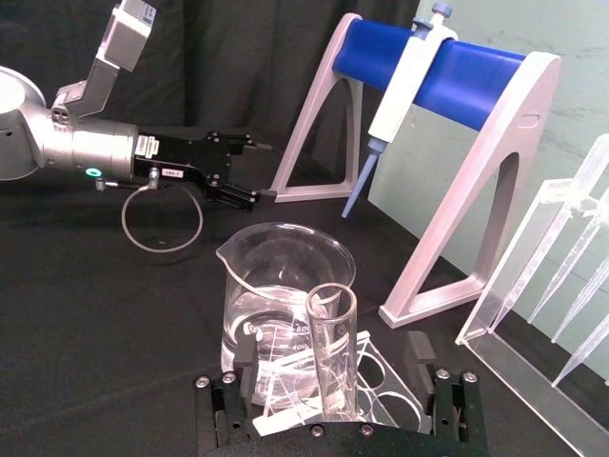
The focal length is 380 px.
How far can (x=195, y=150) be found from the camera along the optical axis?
1.337ft

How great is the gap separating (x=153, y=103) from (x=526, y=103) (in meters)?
0.679

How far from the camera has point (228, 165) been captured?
0.411m

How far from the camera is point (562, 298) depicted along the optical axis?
2.216 feet

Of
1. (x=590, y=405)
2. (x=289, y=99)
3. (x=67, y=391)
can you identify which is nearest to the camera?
(x=67, y=391)

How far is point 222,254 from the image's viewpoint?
0.855 ft

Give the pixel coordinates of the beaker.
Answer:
(284, 297)

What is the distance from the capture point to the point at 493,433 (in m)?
0.313

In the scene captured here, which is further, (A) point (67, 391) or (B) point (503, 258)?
(B) point (503, 258)

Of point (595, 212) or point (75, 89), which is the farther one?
point (75, 89)

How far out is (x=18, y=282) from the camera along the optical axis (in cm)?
35.7

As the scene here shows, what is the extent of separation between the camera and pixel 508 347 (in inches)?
15.52

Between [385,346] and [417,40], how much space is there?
30.4cm

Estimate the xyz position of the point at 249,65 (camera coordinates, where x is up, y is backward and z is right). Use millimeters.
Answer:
(353, -804, -116)

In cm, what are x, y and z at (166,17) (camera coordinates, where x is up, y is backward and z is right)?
(38.5, -67.6, -24.9)

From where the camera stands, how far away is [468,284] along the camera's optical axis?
0.473m

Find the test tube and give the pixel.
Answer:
(332, 350)

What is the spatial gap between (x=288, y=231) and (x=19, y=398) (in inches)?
9.11

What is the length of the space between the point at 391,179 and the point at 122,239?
73.6 cm
